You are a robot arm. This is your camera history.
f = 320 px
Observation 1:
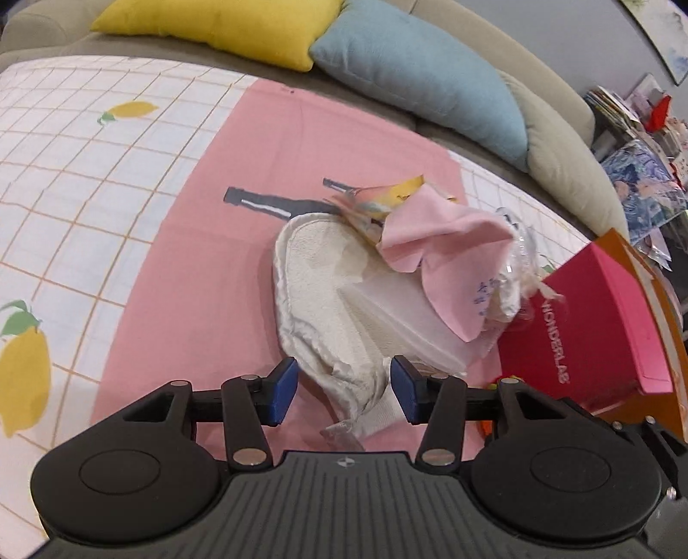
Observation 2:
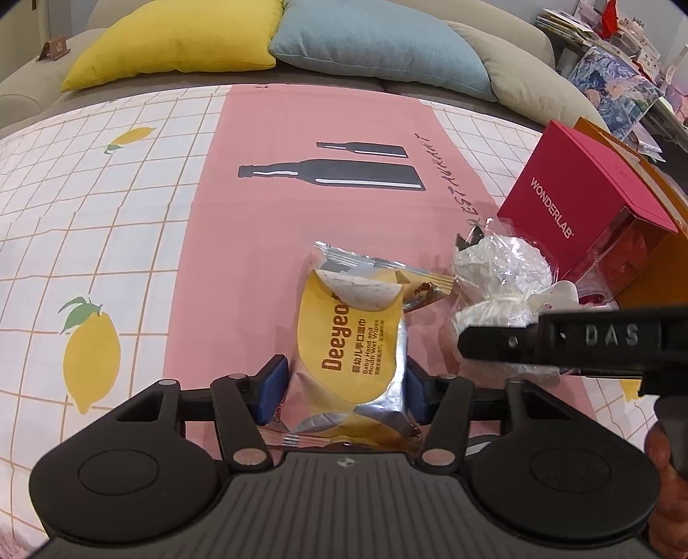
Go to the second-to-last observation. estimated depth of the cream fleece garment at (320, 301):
0.191 metres
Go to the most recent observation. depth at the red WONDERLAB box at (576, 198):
0.191 metres
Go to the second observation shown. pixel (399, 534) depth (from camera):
0.040 metres
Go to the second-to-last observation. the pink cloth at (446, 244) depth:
0.210 metres
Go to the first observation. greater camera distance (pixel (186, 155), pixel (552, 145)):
pixel (552, 145)
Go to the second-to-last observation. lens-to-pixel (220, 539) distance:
0.036 metres
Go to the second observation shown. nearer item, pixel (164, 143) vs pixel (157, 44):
pixel (164, 143)
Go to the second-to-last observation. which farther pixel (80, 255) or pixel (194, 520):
pixel (80, 255)
